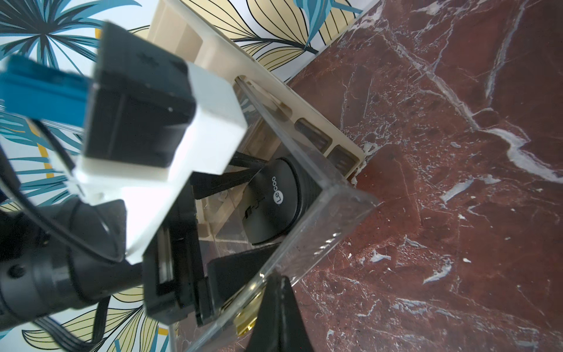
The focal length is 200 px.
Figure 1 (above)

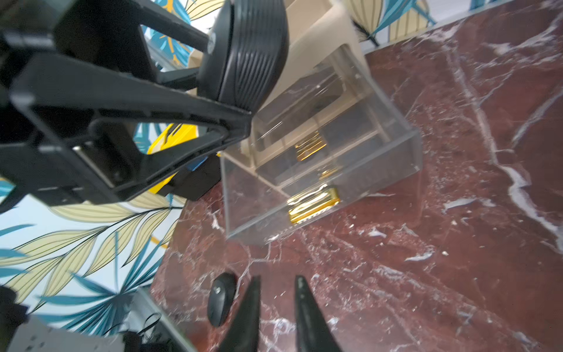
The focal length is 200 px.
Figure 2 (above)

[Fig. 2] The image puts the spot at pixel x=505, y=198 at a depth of 25 cm.
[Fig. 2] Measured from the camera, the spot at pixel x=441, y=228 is 27 cm away.
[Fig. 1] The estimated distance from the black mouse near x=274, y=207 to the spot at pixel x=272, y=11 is 42 cm.
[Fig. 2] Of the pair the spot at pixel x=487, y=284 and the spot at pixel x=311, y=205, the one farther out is the spot at pixel x=487, y=284.
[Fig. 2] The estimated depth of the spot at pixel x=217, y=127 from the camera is 10 cm.
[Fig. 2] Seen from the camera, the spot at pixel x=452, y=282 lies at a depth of 24 cm.
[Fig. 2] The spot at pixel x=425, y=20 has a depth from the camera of 42 cm.
